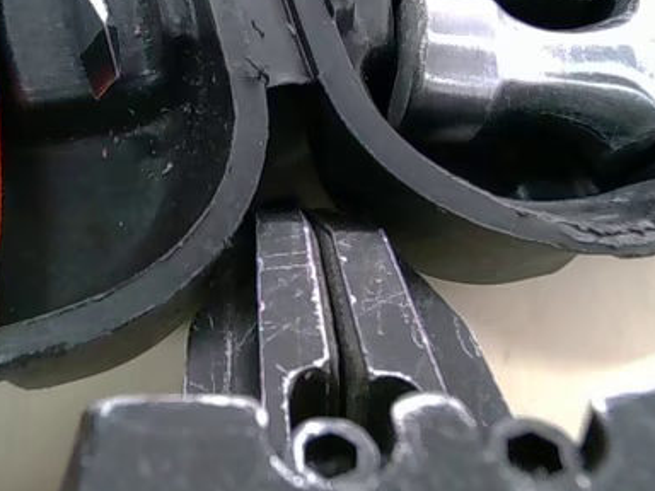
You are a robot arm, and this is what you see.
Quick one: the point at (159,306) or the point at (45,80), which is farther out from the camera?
The point at (45,80).
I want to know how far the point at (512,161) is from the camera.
~11.0 centimeters.
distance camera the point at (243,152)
~8.3 centimeters.
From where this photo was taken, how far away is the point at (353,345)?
~6.8 centimeters.
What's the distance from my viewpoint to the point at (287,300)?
~7.1 centimeters.
